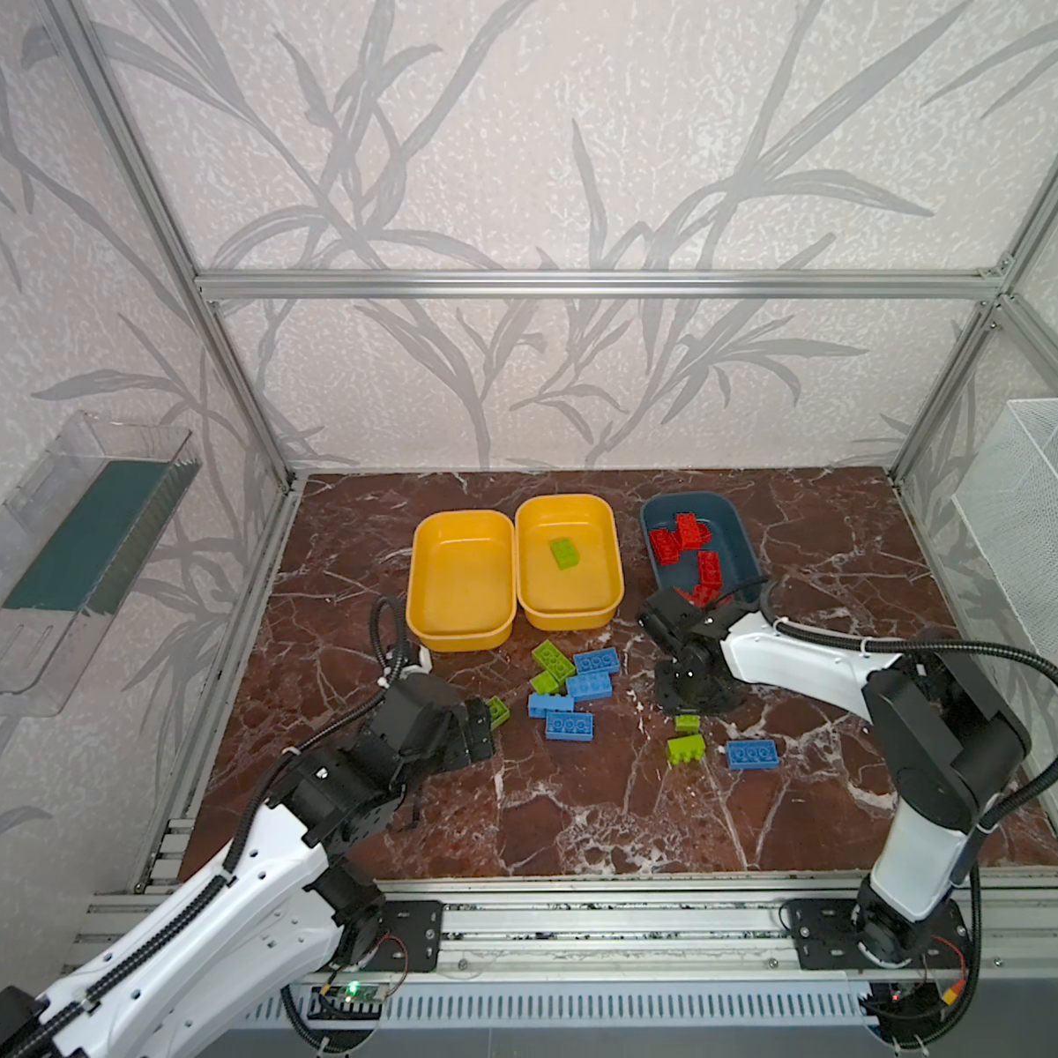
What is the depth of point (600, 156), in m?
0.850
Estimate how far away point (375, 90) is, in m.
0.789
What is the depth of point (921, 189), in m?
0.881
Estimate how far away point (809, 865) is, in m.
0.804
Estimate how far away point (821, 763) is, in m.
0.886
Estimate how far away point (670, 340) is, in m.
1.066
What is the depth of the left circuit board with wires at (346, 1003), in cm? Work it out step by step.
Opposite edges: (309, 1003), (383, 1003)
Real size ≈ 8.0 cm
Size in the image = 383 − 309 = 74 px
Focal length ≈ 650 px
Distance from the camera = focal length × real size ÷ size in the image = 650 × 8.0 ÷ 74 = 70.3 cm
